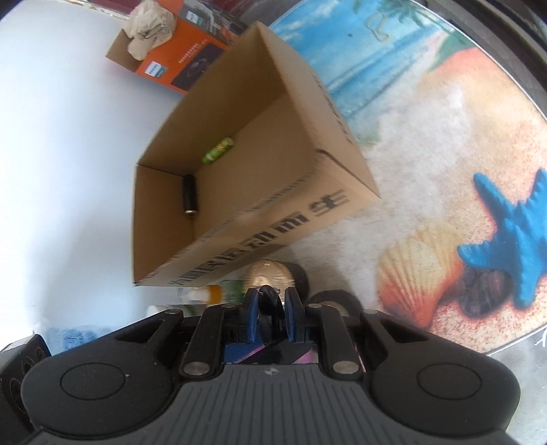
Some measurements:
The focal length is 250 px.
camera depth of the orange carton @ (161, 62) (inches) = 38.2
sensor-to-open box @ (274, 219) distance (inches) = 7.9
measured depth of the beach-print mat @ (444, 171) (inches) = 7.0
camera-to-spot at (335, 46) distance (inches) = 10.8
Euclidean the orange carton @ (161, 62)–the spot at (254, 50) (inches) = 43.2
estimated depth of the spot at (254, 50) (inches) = 9.7
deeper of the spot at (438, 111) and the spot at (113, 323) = spot at (113, 323)
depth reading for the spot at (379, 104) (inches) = 8.9
